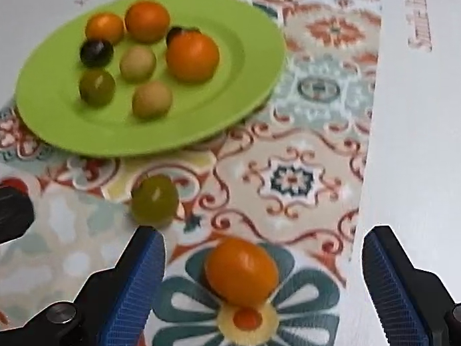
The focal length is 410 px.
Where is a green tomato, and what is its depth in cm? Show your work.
Location: (154, 199)
Opposite edges: (131, 195), (179, 206)
Apparent size = √((179 − 131)² + (206 − 195)²) = 49 px
True size ≈ 2.7 cm
Distance from the camera = focal length × true size / apparent size = 410 × 2.7 / 49 = 22.6 cm
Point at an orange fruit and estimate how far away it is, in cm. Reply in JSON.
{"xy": [241, 271], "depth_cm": 17.5}
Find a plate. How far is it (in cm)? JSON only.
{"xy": [251, 70], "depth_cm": 29.9}
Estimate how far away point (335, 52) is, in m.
0.345
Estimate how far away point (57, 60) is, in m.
0.318
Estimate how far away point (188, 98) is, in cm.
29.2
